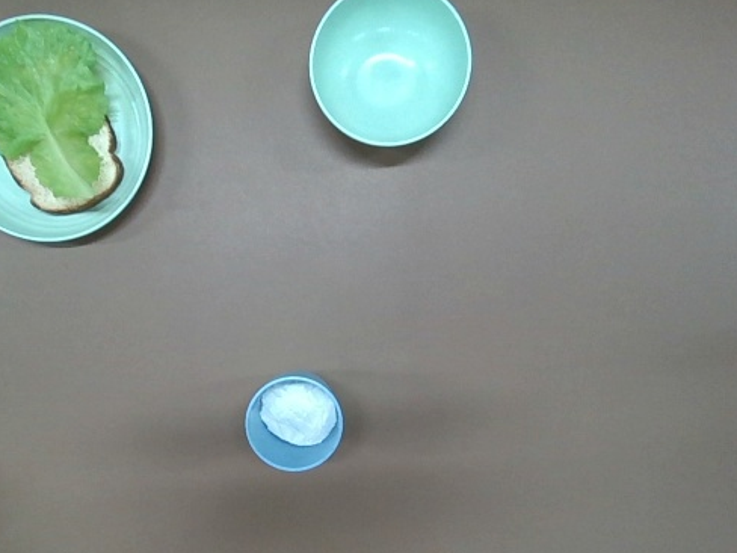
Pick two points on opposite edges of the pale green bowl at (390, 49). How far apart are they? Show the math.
True span ≈ 13.5 cm
Edges: (310, 64), (470, 64)
Apparent span = 470 - 310 = 160 px
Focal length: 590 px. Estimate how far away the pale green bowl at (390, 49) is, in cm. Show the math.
Distance from the camera = focal length × true span / apparent span = 590 × 13.5 / 160 = 49.8 cm
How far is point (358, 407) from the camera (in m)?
0.575
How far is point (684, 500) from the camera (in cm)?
57.7
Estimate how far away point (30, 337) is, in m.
0.575
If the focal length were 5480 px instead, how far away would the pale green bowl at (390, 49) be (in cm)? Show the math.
Distance from the camera = focal length × true span / apparent span = 5480 × 13.5 / 160 = 462.4 cm
